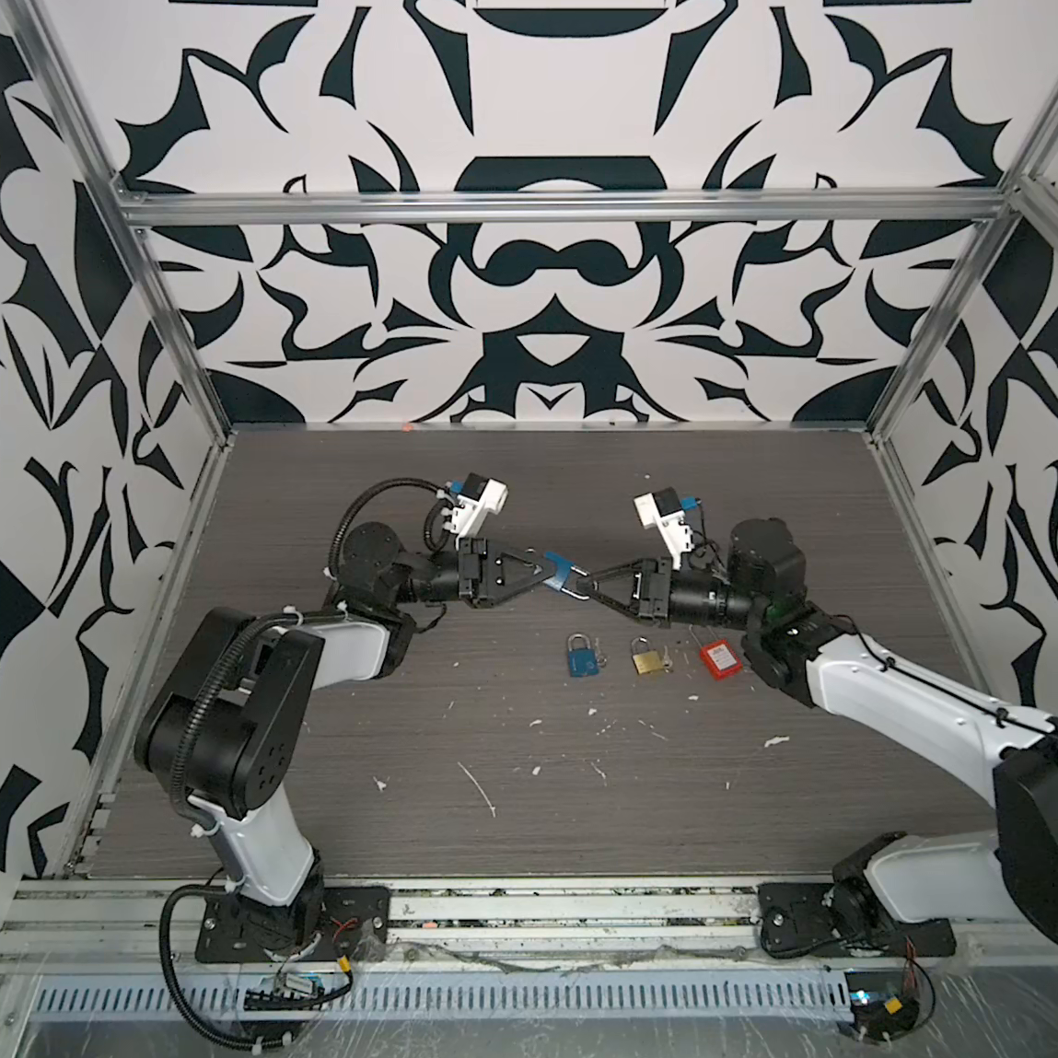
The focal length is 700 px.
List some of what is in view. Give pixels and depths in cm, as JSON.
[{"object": "brass padlock", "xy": [645, 659], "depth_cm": 96.4}, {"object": "blue padlock", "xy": [584, 661], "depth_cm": 95.0}, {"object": "white cable duct", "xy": [733, 992], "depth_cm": 72.3}]
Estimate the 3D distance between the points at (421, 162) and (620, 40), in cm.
28.5
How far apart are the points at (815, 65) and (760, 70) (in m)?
0.065
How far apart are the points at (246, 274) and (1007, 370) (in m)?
1.100
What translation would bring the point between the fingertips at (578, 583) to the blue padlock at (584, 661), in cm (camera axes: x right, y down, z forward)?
2.3, 12.8, 18.5
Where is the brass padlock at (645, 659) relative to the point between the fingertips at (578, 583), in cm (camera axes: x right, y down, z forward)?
11.0, 12.9, 19.8
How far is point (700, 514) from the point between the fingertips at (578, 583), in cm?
15.1
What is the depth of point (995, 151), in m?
0.919
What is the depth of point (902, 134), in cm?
90.4
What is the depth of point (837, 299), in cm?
109.7
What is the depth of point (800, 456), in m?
1.253
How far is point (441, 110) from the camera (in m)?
0.865
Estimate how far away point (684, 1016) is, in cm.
70.8
